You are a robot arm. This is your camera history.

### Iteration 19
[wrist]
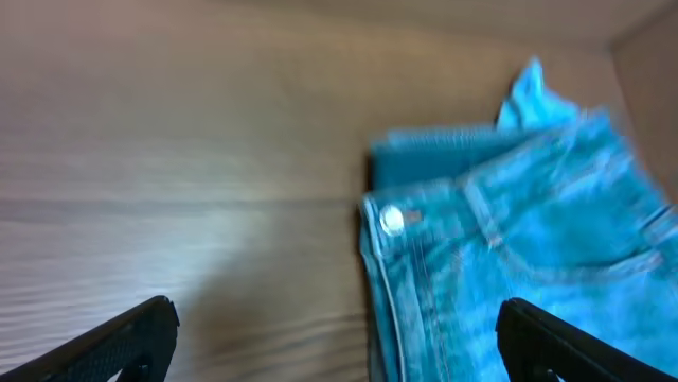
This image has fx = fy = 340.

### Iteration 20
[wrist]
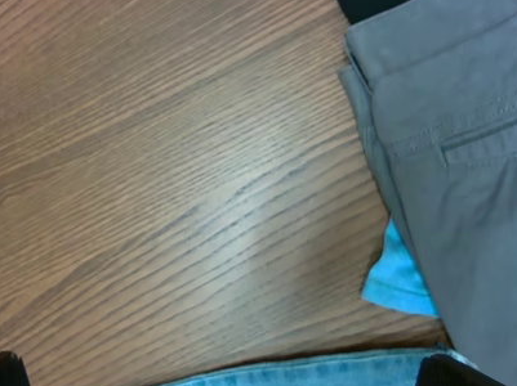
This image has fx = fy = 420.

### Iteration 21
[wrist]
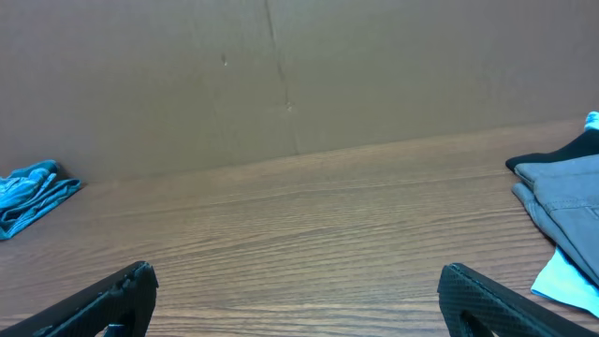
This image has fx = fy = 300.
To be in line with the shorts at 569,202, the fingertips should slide 291 mm right.
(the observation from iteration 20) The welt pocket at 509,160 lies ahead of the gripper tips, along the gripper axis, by 192 mm.
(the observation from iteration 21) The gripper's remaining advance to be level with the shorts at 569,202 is 208 mm.
